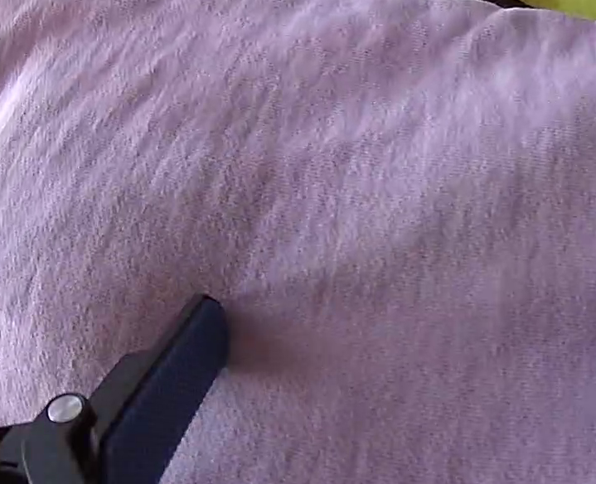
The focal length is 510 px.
Is the distance from the camera to point (409,399) smaller than the distance from the camera to point (157,288)? True or false?
true
How far is point (198,35) from me, looking through this camera? Report lengths in centimeters.
about 15.3 centimetres
What margin of depth does point (320,36) have over point (211,374)? Report lengths in centimeters.
about 3.2 centimetres
How far off is point (511,286) from point (211,374)? Report lengths in centimeters.
about 7.0 centimetres
Estimate how far from the lens point (390,282) is. Report lengths in centimeters.
about 11.6 centimetres
what is distance of point (511,286) to the camera
Report lengths in centimeters.
about 10.8 centimetres
For the log: distance between point (320,36) and point (157,288)? Report lengths in centimeters.
about 8.5 centimetres
